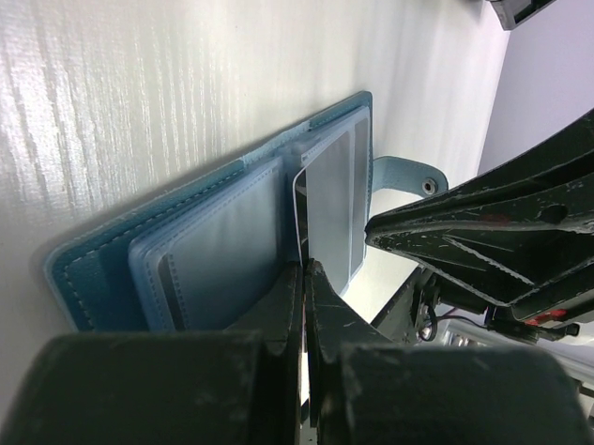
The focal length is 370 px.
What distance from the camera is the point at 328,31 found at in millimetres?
141

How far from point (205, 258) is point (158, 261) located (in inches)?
0.67

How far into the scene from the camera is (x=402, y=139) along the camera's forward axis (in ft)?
0.805

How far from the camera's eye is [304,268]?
13.7 centimetres

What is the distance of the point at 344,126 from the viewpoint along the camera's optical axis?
0.504ft

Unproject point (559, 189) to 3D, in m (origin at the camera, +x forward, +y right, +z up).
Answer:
(0.140, 0.102, 0.013)

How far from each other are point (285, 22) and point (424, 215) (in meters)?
0.103

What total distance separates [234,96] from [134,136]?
34 mm

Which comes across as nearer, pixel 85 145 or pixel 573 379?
pixel 85 145

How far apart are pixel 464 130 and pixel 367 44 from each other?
1.035ft

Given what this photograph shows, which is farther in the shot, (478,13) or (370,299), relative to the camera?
(478,13)

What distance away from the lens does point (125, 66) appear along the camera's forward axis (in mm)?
79

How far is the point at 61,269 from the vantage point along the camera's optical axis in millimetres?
74

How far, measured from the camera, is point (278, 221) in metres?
0.131

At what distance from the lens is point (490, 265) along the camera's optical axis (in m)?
0.182

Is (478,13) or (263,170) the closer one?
(263,170)

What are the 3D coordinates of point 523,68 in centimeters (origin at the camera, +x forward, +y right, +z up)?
(61.1, 38.5, 26.2)

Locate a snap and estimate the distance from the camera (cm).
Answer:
(429, 186), 19.4 cm
